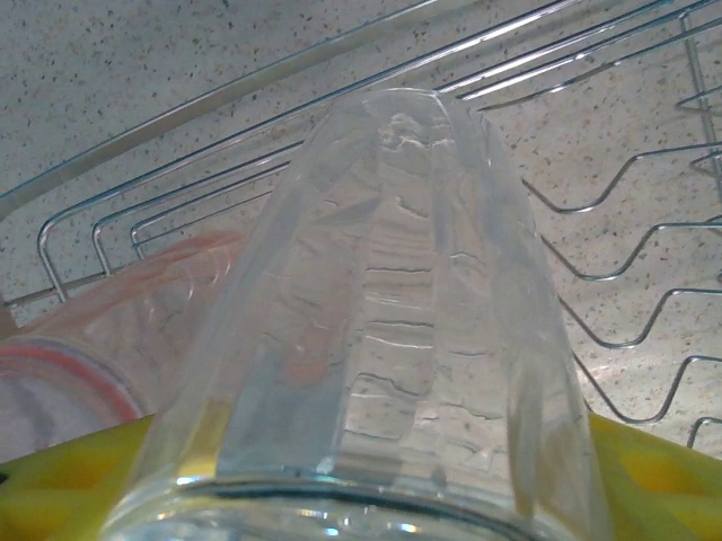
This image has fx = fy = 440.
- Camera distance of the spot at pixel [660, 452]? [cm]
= 6.9
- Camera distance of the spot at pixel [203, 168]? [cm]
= 26.2
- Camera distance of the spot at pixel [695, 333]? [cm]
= 25.7
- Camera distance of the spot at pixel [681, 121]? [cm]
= 23.6
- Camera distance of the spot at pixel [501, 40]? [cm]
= 23.5
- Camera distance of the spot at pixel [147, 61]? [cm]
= 25.2
